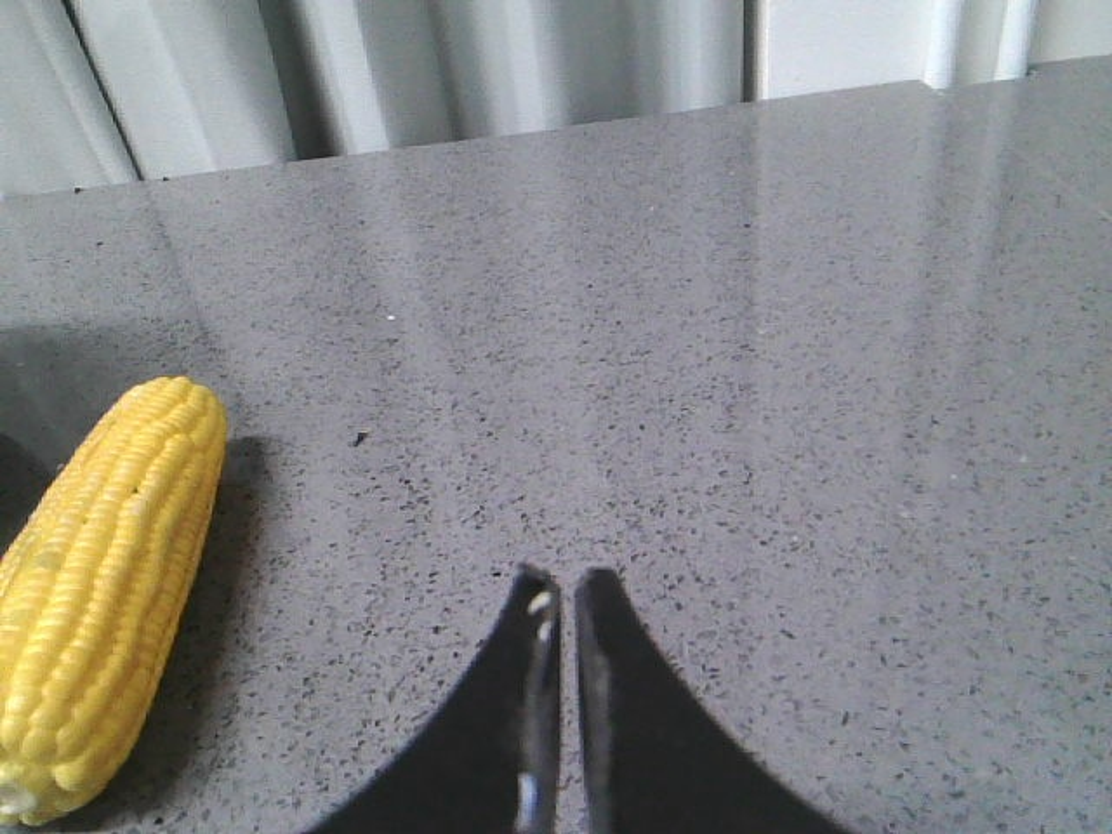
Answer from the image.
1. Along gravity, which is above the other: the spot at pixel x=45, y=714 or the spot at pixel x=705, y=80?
The spot at pixel x=45, y=714
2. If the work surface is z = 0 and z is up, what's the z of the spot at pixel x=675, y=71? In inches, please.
1.0 inches
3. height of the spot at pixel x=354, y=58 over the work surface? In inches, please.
2.5 inches
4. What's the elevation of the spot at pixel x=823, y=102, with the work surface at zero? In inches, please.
0.0 inches
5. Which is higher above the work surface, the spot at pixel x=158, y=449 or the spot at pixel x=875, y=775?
The spot at pixel x=158, y=449
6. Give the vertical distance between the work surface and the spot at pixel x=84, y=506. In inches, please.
1.8 inches
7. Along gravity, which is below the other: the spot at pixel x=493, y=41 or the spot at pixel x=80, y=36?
The spot at pixel x=493, y=41
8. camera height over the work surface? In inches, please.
7.8 inches
